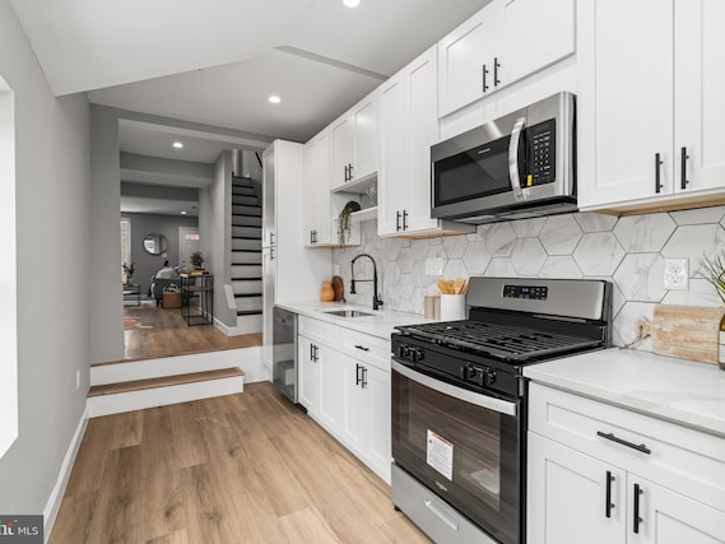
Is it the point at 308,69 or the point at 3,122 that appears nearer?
the point at 3,122

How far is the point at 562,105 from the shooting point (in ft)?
4.82

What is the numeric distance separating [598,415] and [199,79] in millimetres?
3397

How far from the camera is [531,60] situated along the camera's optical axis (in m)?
1.61

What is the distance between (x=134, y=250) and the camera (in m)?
11.3

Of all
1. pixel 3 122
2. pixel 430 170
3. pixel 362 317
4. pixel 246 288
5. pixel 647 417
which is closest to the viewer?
pixel 647 417

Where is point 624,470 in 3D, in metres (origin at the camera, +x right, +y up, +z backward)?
(0.73, -0.55, -1.07)

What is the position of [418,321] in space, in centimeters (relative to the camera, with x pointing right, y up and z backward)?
(35, -31, -244)

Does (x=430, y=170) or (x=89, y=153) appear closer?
(x=430, y=170)

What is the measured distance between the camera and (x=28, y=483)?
1.55 meters

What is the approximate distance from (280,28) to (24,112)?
137 cm

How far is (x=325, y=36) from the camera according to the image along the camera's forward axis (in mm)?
2501

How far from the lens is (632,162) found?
1.31 metres

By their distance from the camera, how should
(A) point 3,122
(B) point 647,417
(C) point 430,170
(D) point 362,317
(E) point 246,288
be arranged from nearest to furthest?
(B) point 647,417, (A) point 3,122, (C) point 430,170, (D) point 362,317, (E) point 246,288

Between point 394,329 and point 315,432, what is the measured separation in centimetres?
128

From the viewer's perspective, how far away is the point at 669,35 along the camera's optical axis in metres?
1.20

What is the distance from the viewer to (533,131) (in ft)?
5.15

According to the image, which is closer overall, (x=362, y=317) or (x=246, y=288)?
(x=362, y=317)

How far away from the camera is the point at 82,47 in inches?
69.2

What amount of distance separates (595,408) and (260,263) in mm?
5577

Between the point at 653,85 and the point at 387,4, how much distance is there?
1.52m

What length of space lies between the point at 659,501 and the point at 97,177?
4.41 metres

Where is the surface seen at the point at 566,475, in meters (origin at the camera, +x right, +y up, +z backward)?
(0.64, -0.64, -1.22)
